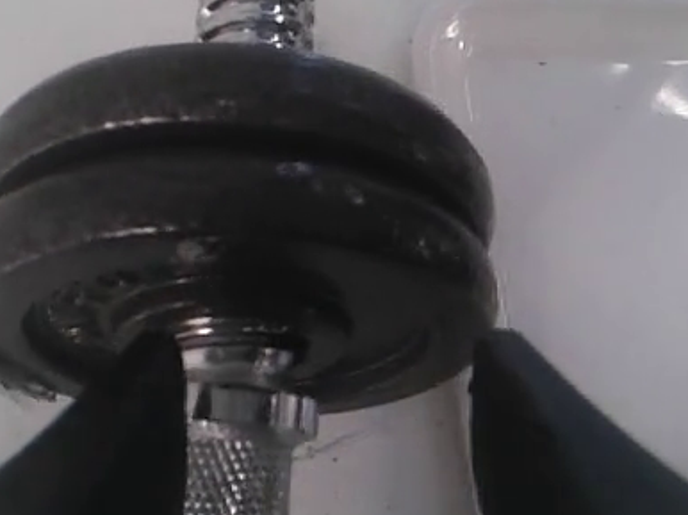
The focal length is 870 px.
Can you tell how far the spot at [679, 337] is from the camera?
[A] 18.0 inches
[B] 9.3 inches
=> B
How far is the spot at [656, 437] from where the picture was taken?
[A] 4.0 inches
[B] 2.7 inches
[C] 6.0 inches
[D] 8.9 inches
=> D
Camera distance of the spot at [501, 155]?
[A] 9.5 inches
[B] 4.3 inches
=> A
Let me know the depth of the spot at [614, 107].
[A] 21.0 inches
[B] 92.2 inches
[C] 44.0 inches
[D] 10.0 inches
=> D
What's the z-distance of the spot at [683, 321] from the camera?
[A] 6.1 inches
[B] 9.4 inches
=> B
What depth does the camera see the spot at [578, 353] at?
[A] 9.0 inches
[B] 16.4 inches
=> A
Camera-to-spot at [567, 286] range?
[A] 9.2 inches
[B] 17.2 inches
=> A
